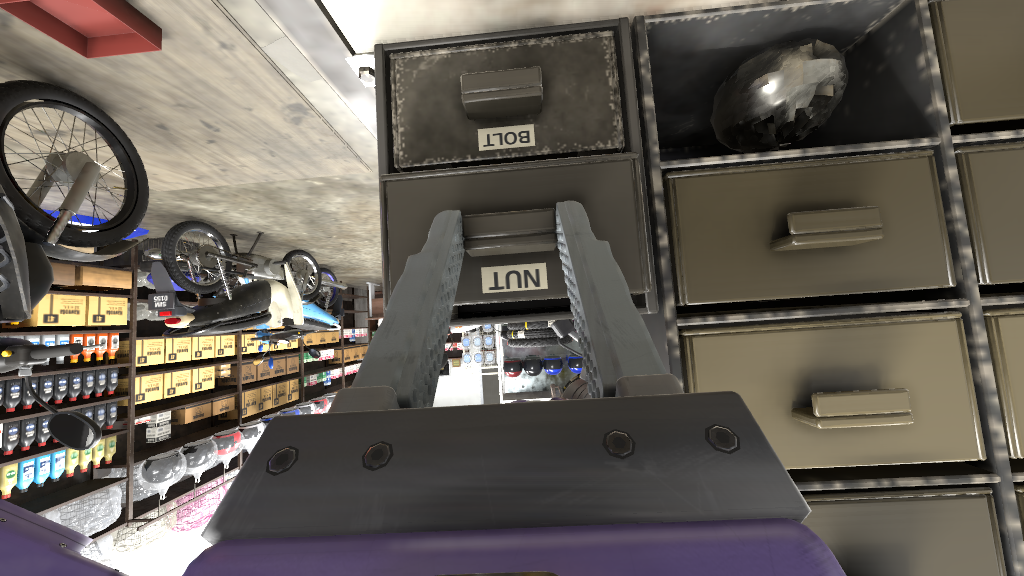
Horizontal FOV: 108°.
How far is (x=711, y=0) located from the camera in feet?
0.641

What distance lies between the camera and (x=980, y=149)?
0.186 m

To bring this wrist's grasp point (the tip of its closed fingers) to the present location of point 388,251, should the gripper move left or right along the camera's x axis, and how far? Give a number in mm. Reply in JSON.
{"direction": "left", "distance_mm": 58}

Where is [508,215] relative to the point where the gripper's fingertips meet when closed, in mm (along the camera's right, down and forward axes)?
(0, -2, -8)

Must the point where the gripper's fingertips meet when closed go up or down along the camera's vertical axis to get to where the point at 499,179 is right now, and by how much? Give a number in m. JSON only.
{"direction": "up", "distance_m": 0.023}

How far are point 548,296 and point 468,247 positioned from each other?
0.142 feet

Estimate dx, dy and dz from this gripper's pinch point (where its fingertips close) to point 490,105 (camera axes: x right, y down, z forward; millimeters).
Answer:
(-10, -64, 24)

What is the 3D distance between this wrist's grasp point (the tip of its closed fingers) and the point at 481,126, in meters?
0.070

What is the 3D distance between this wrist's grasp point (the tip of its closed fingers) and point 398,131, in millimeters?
92

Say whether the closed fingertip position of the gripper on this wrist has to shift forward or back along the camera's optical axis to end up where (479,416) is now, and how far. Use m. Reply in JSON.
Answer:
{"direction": "back", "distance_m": 0.104}

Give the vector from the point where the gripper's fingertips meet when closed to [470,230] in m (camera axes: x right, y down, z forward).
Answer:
(-0.016, 0.004, -0.008)

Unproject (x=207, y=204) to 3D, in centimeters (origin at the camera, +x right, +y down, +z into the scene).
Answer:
(-213.9, -58.7, 263.3)

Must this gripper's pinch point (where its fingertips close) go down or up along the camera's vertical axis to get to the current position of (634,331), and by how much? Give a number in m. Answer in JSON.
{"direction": "down", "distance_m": 0.039}

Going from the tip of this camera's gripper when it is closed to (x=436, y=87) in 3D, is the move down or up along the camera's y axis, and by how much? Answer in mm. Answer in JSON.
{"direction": "up", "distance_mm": 81}

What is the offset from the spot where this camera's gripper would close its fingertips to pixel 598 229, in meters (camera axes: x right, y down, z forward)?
(0.041, 0.002, 0.007)

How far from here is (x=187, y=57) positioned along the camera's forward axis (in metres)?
1.254

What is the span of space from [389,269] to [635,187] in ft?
0.399

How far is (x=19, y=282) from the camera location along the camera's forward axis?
101.5cm

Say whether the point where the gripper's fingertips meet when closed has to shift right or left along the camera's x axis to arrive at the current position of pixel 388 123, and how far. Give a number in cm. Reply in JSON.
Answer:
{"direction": "left", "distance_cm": 6.7}

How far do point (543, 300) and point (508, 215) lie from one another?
0.584 ft
